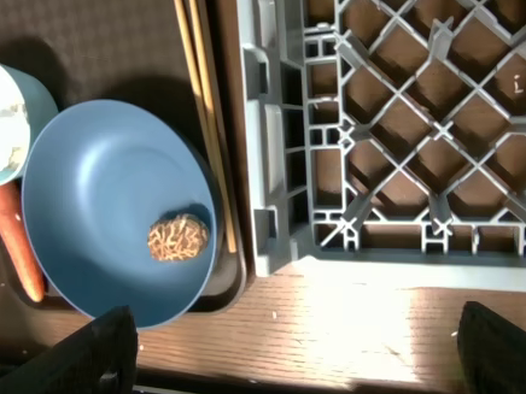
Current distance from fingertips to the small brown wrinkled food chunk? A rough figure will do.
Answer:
About 27 cm.
